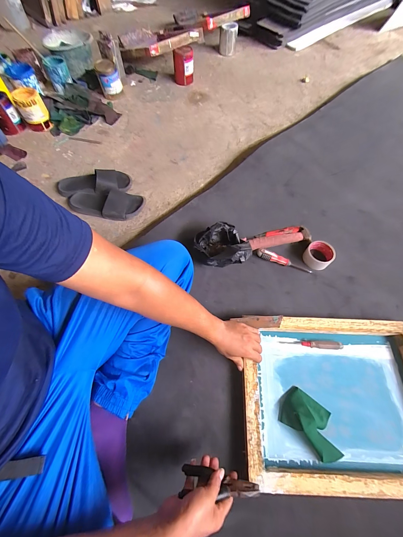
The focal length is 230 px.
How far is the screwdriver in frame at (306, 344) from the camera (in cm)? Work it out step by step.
Edges: (279, 342), (343, 345)
Physical size across the view ≈ 18.3 cm
Size in pixels = √((343 - 279)² + (345 - 342)²) = 64 px
Depth = focal length · physical size / size in pixels = 230 · 18.3 / 64 = 65.8 cm
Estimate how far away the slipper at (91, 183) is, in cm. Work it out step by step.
Edges: (56, 186), (130, 176)
Physical size across the view ≈ 29.3 cm
Size in pixels = √((130 - 56)² + (186 - 176)²) = 75 px
Depth = focal length · physical size / size in pixels = 230 · 29.3 / 75 = 89.9 cm
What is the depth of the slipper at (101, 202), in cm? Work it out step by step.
Edges: (70, 196), (140, 210)
Physical size across the view ≈ 26.9 cm
Size in pixels = √((140 - 70)² + (210 - 196)²) = 71 px
Depth = focal length · physical size / size in pixels = 230 · 26.9 / 71 = 87.1 cm
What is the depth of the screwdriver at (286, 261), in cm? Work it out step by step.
Edges: (257, 251), (312, 273)
Physical size across the view ≈ 19.6 cm
Size in pixels = √((312 - 257)² + (273 - 251)²) = 59 px
Depth = focal length · physical size / size in pixels = 230 · 19.6 / 59 = 76.4 cm
